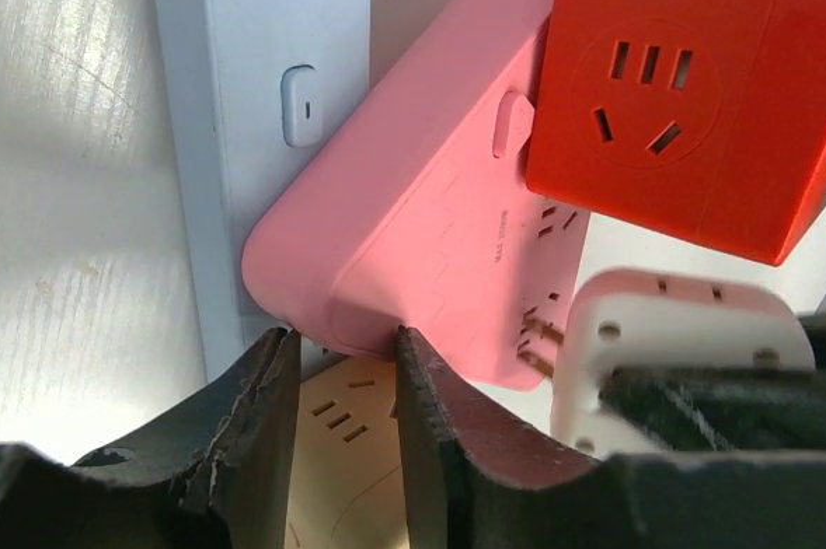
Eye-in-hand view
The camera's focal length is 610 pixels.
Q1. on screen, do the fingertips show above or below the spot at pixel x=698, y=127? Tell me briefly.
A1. The fingertips appear below the spot at pixel x=698, y=127 in the image.

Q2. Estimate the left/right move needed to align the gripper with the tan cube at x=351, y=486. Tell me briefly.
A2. Estimate: 0.4 cm right.

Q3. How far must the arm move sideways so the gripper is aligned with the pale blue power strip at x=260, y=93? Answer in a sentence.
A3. It comes to 1.6 cm left.

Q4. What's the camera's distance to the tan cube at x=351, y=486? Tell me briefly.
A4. Roughly 13.4 cm.

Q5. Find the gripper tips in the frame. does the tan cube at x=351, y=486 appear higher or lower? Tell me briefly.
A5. The tan cube at x=351, y=486 is lower in the frame.

